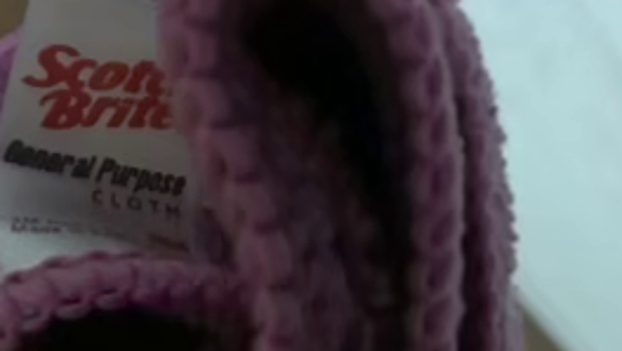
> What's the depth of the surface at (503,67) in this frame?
0.357 m
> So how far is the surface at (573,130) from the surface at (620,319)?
0.155 m
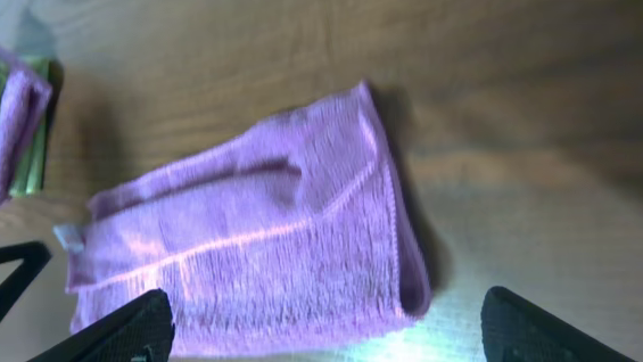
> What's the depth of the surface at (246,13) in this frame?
0.238 m
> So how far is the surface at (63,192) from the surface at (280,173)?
0.294 m
